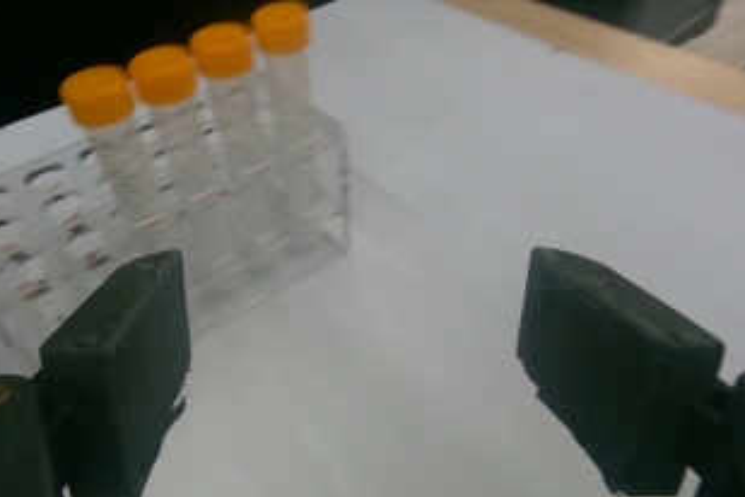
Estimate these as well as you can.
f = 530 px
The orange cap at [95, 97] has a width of 18 millimetres.
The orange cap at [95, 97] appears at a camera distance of 159 millimetres.
